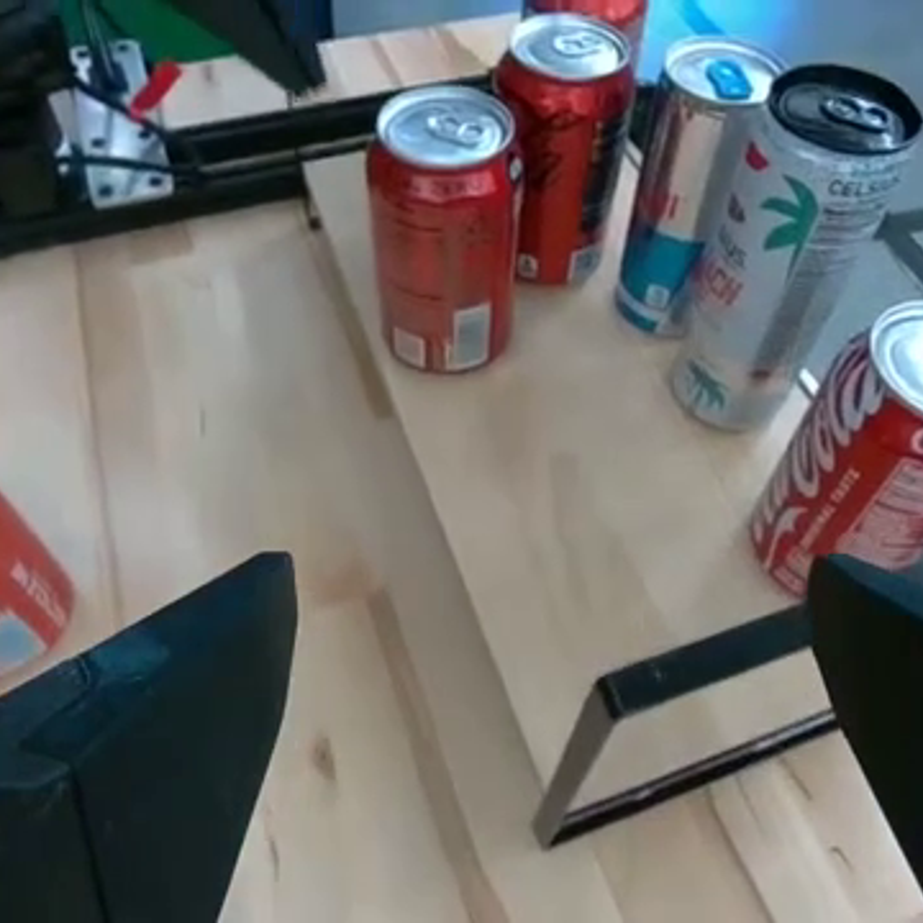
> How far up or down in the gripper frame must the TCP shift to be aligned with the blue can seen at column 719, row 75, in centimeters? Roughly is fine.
8 up
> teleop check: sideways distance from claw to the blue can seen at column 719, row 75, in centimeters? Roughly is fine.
8 to the right
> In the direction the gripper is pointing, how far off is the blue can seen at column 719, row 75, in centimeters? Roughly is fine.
27
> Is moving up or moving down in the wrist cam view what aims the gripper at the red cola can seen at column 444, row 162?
up
